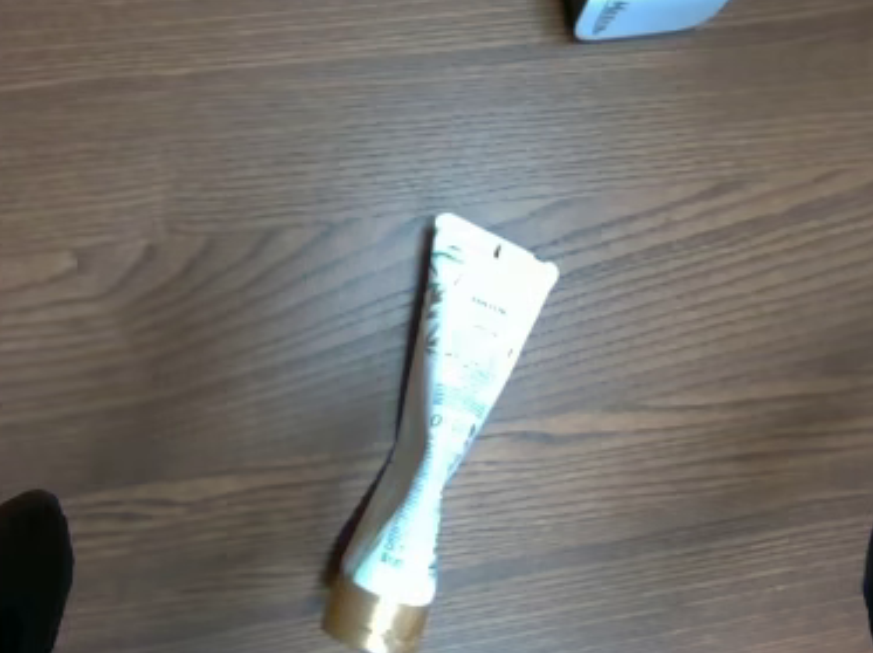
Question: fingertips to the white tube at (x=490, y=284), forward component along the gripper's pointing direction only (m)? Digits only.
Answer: 0.28

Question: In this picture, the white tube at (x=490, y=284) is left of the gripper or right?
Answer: right

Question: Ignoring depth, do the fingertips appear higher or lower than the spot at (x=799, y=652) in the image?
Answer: higher

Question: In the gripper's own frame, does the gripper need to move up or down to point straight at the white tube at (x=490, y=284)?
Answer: down

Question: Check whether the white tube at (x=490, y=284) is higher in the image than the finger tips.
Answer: yes

